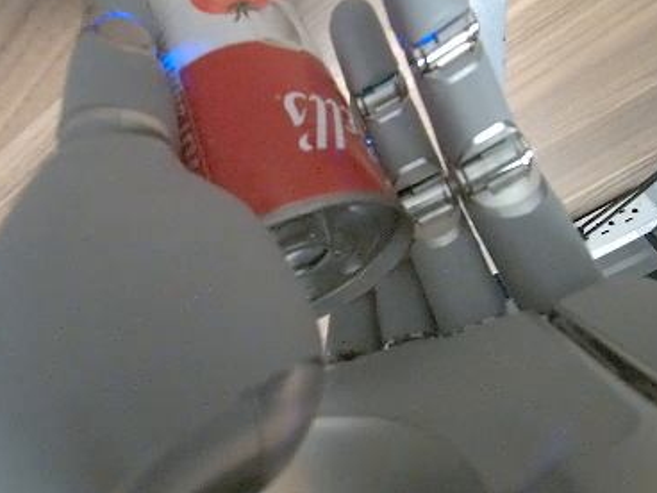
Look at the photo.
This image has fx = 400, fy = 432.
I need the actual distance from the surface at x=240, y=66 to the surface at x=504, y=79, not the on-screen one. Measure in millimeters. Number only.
154
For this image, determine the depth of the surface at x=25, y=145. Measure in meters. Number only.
0.129
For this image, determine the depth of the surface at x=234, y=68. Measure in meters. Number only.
0.089
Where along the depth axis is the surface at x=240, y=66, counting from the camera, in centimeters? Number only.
8.9
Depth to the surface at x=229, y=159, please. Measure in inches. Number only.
3.2
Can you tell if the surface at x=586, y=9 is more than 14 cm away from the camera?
Yes.
